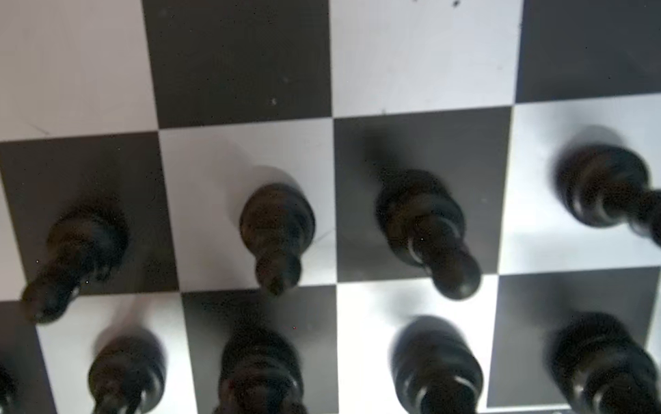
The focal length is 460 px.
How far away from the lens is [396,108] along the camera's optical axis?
0.309ft

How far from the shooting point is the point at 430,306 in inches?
4.40

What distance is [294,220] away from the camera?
9.4cm

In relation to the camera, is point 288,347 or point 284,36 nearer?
point 284,36

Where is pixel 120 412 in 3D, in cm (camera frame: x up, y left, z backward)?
(-4.0, 4.4, -9.4)

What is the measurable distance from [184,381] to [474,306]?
0.070 m

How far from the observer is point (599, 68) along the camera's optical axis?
97mm

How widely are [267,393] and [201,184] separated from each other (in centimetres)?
4.4

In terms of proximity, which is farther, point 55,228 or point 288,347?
point 288,347

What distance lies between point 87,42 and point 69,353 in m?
0.070

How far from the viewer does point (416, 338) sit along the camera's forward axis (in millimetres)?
113

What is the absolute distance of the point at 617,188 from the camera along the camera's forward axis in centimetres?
9.5

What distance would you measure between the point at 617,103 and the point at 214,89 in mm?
80

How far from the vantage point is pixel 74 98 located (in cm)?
8.5

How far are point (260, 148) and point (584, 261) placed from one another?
7.5 centimetres

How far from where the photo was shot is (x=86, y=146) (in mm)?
89

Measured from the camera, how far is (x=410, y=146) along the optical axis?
3.83 inches

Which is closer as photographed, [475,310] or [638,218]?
[638,218]

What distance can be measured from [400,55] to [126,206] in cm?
6.4

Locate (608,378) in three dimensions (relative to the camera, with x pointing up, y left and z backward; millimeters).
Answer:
(-33, -58, -112)

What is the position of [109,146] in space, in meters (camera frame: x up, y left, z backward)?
(0.012, 0.046, -0.090)
